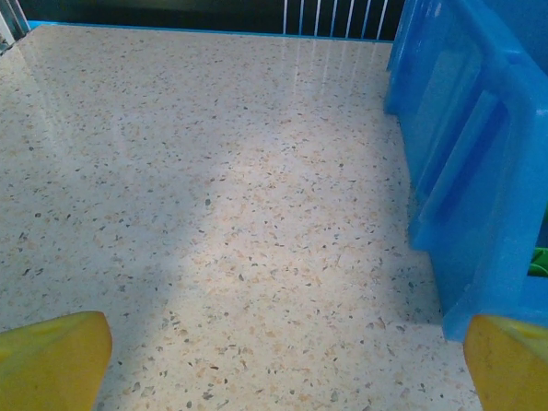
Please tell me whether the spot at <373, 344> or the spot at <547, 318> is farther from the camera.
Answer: the spot at <373, 344>
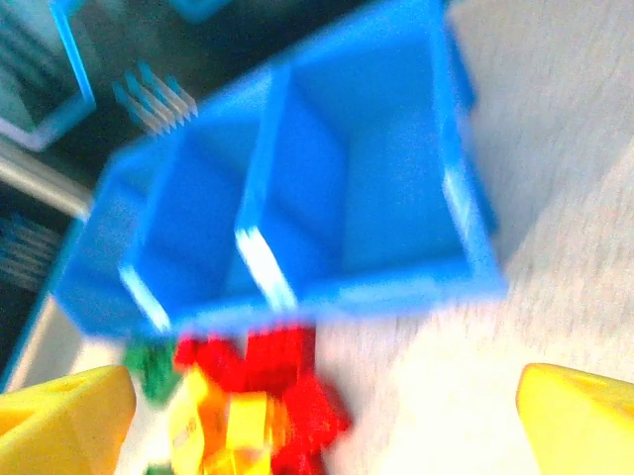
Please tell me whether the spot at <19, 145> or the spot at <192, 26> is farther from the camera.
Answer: the spot at <19, 145>
